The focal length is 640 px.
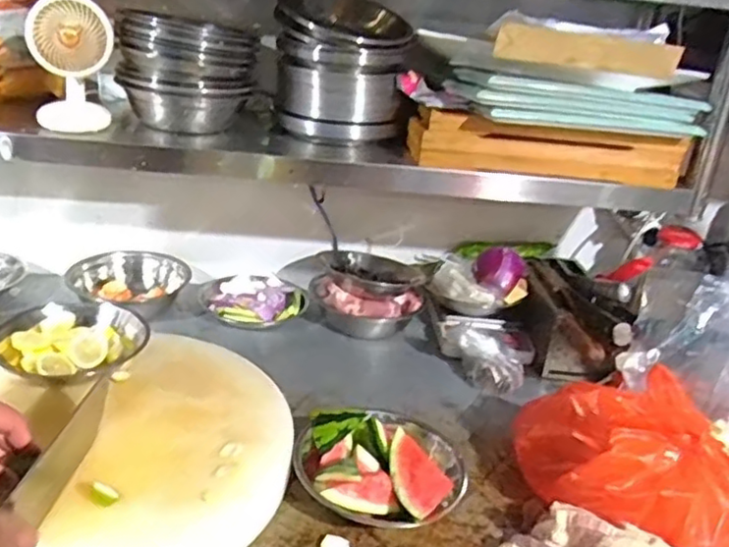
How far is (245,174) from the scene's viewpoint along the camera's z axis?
2.821 feet

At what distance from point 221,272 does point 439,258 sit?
406 mm

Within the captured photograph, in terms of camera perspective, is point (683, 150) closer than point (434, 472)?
No

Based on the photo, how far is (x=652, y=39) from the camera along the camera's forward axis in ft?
2.737

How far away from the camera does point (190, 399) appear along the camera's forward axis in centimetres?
79.2

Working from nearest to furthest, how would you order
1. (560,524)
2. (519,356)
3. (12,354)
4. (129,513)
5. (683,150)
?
(129,513), (560,524), (12,354), (683,150), (519,356)

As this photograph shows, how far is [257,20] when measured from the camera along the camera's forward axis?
1.165 meters

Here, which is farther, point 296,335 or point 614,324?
point 296,335

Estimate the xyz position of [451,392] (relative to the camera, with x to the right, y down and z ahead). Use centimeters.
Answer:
(13.2, 18.2, 101.5)

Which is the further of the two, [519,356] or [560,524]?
[519,356]

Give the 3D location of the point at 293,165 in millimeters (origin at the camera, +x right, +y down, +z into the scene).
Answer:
(-98, -147, 862)

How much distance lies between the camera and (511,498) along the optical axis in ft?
2.572

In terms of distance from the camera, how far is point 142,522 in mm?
618

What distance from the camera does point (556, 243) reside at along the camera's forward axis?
1.337 metres

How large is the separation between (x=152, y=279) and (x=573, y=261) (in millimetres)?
816

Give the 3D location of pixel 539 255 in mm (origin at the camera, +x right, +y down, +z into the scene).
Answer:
(334, -35, 1252)

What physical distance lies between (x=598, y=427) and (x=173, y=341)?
1.863 feet

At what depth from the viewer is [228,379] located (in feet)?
2.758

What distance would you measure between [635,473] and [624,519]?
1.96 inches

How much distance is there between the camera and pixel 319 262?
118.1cm

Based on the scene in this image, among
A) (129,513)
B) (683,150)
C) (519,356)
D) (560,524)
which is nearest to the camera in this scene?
(129,513)

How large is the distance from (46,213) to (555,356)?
89.9cm

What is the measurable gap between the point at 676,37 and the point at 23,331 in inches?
45.91
